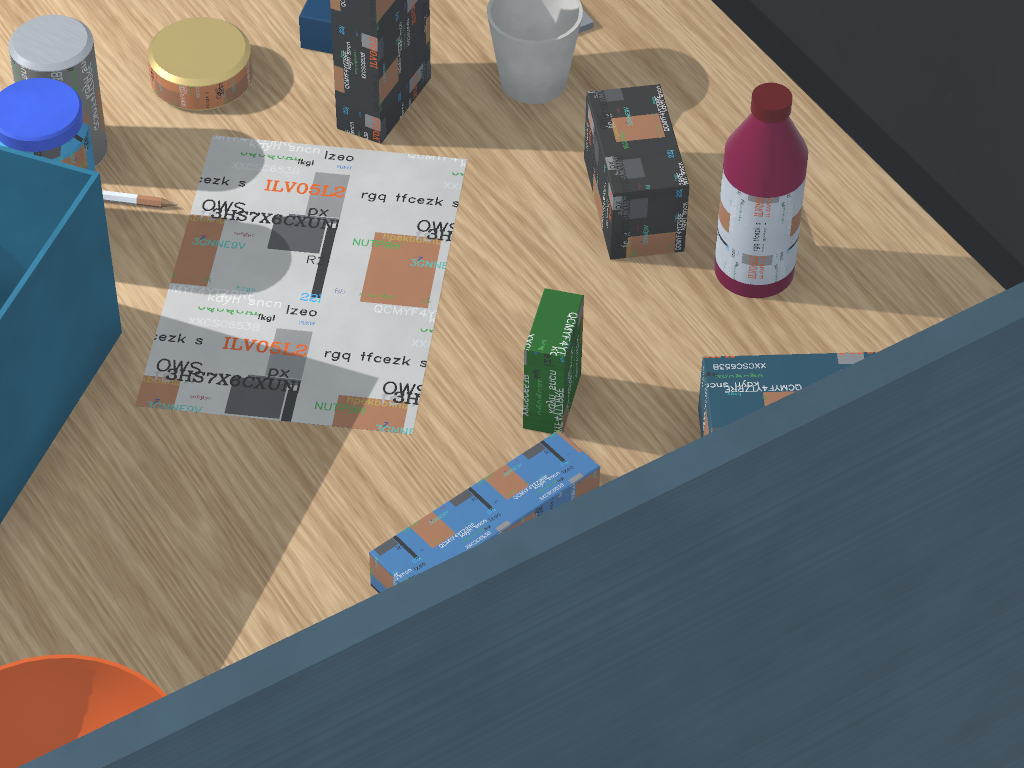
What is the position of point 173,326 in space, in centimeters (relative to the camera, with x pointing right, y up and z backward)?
(-26.0, 4.4, -217.1)

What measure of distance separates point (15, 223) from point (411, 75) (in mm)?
379

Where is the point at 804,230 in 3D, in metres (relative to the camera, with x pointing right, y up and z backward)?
(0.232, 0.122, -2.246)

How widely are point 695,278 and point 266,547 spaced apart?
1.372 ft

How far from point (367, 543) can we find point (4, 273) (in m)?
0.37

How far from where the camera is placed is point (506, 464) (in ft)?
6.66

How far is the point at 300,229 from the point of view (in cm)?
224.2

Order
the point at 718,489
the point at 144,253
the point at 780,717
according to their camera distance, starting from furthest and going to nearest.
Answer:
the point at 144,253 → the point at 780,717 → the point at 718,489

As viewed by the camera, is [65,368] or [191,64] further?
[191,64]

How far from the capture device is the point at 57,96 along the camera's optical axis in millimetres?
2138

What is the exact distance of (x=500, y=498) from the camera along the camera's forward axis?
2.01 meters

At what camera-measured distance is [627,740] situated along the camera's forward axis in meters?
1.52

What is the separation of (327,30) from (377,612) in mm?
1112

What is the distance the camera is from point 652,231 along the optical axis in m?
2.21

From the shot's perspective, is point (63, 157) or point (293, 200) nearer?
point (63, 157)

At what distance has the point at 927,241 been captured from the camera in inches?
88.15

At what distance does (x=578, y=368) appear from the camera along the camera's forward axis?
212.0 centimetres
